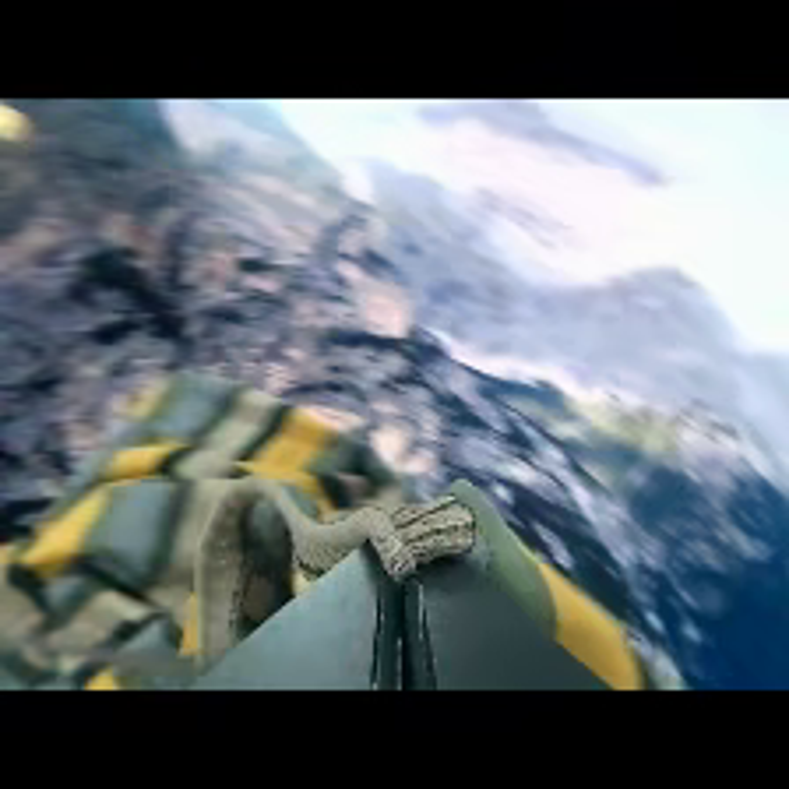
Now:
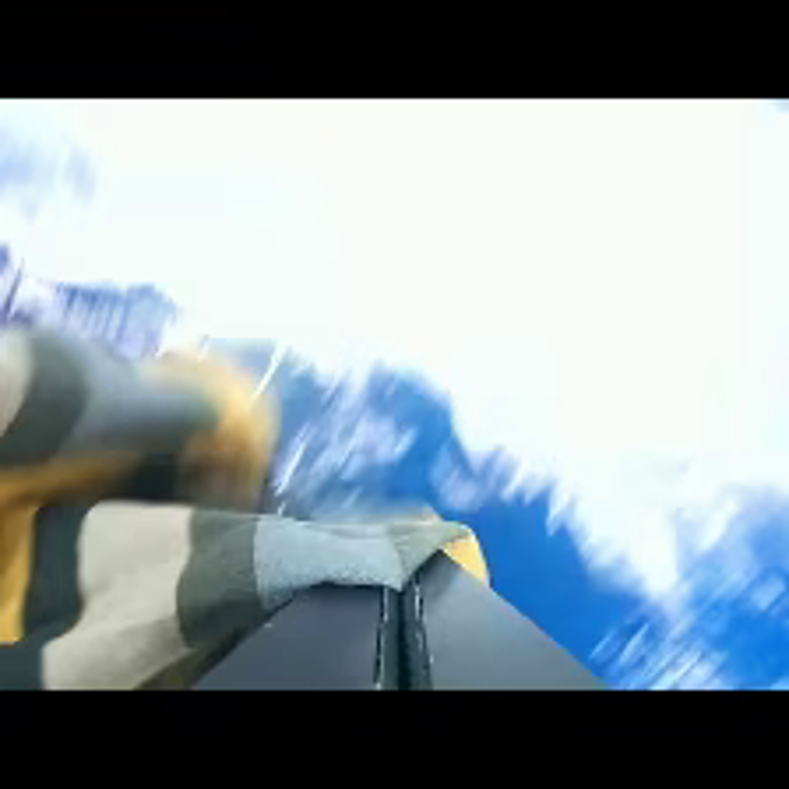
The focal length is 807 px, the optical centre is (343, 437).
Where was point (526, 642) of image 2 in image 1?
on the gripper
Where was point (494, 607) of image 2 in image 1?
on the gripper
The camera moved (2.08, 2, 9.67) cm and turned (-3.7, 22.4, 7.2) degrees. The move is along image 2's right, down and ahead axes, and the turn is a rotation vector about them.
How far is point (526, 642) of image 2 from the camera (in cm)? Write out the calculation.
Match in image 1: it moves with the camera, so can't triangulate
Estimated depth ~ 11.5 cm
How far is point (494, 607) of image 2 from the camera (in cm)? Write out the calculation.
Match in image 1: it moves with the camera, so can't triangulate
Estimated depth ~ 12.7 cm
